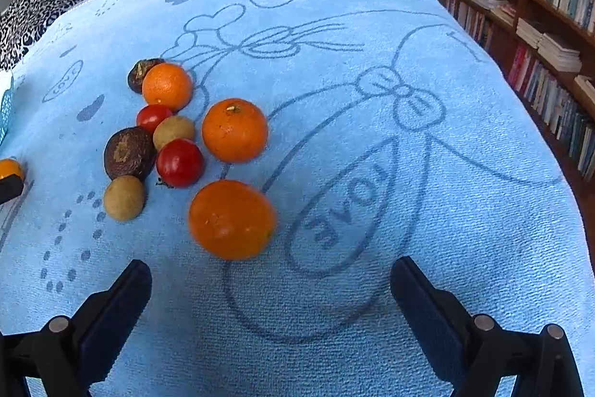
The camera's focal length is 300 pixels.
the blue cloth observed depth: 10.4 cm
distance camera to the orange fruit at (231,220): 12.3 cm
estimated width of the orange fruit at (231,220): 3.9 cm
